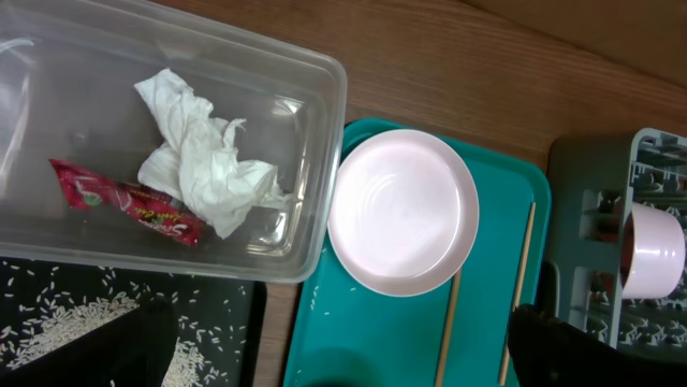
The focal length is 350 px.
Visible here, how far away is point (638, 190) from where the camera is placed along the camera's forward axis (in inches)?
19.36

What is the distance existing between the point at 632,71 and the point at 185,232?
0.650 m

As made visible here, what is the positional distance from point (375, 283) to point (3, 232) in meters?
0.346

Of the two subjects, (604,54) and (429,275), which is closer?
(429,275)

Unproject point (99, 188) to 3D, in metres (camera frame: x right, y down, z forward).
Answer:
(-0.214, -0.005, 0.299)

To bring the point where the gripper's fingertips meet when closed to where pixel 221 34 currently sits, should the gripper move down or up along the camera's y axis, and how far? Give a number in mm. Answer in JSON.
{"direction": "up", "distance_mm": 156}

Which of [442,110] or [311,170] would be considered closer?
[311,170]

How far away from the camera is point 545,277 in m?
0.454

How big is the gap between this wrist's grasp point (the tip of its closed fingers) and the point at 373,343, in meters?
0.335

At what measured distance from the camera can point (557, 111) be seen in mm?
481

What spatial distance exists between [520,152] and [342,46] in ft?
0.882

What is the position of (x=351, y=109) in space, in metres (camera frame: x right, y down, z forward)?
(0.007, -0.097, 0.396)

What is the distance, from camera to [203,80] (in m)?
0.349

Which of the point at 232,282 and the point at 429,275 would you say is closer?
the point at 232,282

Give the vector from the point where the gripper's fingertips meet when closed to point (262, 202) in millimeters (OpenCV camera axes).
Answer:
(-81, -26, 247)

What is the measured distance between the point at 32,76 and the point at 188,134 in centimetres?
15.1

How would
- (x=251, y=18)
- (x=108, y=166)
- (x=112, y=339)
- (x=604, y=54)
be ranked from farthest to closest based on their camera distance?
(x=604, y=54), (x=251, y=18), (x=108, y=166), (x=112, y=339)

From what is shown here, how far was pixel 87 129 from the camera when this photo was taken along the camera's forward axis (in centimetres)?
32.0

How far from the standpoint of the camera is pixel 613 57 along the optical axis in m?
0.501

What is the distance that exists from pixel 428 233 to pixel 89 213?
0.349 metres

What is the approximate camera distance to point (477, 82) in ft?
1.457

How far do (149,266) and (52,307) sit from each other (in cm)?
14.0

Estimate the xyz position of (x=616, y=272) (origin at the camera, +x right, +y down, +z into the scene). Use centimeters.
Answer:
(29.5, 8.4, 37.6)

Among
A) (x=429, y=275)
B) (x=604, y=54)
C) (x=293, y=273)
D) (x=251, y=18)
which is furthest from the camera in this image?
(x=604, y=54)

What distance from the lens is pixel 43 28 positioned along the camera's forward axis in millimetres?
306

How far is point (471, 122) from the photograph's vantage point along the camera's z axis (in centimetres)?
44.1

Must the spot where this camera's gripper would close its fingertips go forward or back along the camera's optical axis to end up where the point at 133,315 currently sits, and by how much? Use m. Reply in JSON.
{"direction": "back", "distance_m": 0.017}
